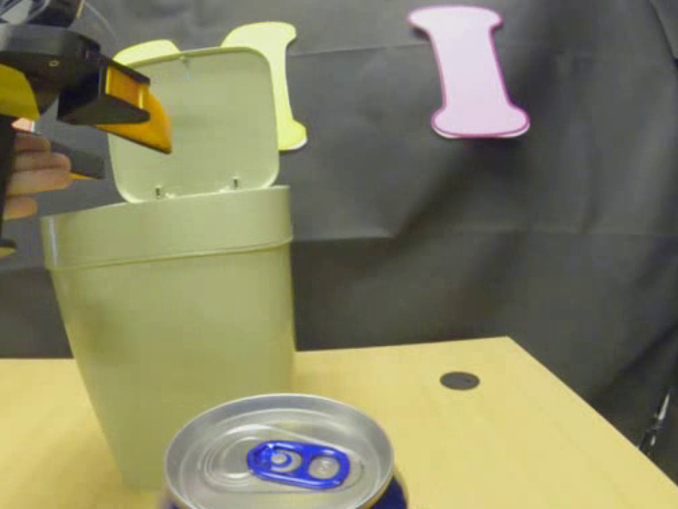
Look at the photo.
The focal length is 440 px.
depth to the pale green bin at (x=183, y=337) (millimetres)	304
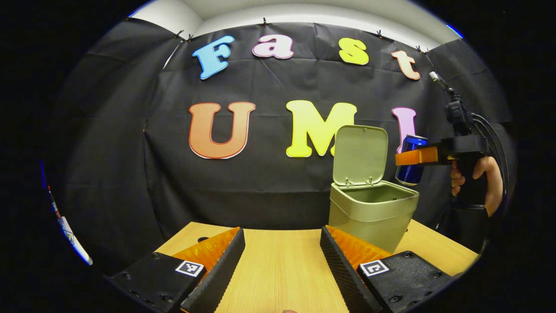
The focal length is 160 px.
depth to the surface at (x=355, y=196) (millimetres)	421
